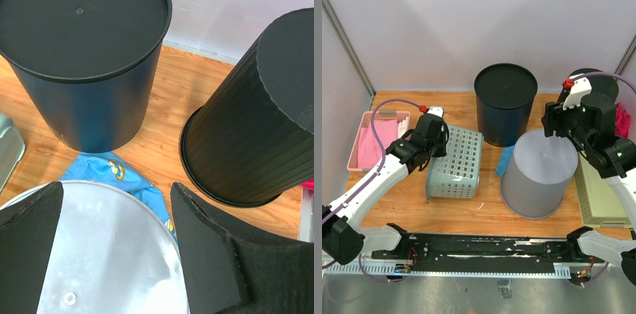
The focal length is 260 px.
**How far is the black ribbed bin seen at 260,111 displaced sideways from the gripper fingers?**
Measured sideways from the fingers, the position of the black ribbed bin seen at 260,111 is 6.2 inches right.

**How far does the TCP still need to travel forward to reach the level of the blue cloth seen at 116,171?**
Depth-wise, along the approach, the blue cloth seen at 116,171 lies in front of the fingers by 8.4 inches.

**Moving forward 3 inches along where it's aimed, does the hand stay short of the black ribbed bin seen at 260,111? (yes/no)**
Yes

